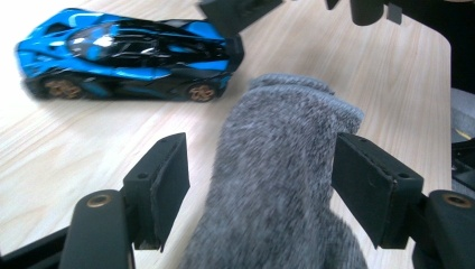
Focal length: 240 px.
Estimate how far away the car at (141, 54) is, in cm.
15.9
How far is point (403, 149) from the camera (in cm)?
21.4
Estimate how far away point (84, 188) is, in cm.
14.1
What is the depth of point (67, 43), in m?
0.16
